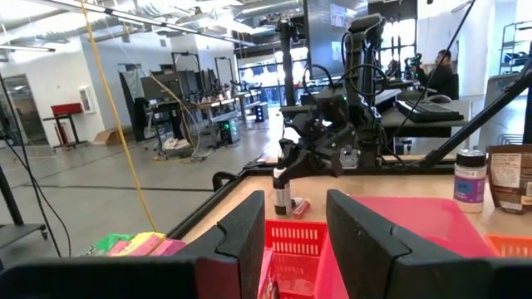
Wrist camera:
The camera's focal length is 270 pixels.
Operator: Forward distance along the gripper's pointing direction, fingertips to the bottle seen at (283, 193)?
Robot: 38.3 centimeters
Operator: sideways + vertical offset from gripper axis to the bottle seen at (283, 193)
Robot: right 1.8 centimeters / down 20.6 centimeters
